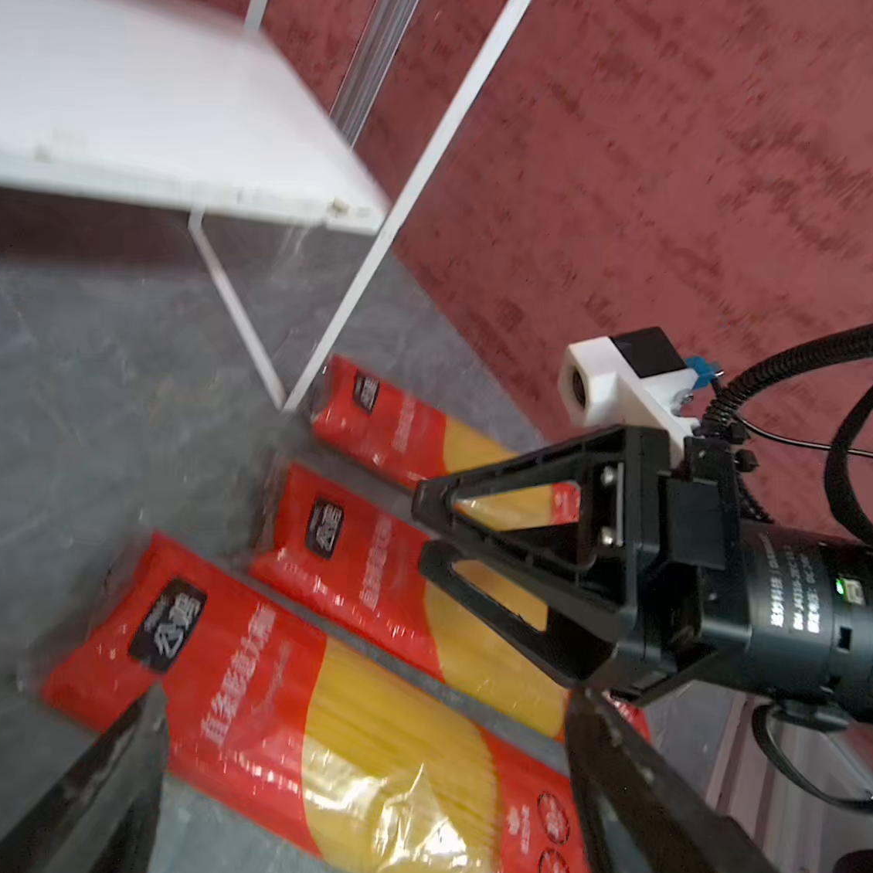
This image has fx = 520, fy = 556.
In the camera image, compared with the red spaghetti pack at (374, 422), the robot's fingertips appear lower.
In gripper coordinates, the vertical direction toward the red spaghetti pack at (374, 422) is down.
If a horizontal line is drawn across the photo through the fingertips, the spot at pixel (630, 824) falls below it.
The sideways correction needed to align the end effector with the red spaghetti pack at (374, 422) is 1 centimeter right.
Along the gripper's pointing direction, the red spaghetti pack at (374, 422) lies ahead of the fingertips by 29 centimeters.
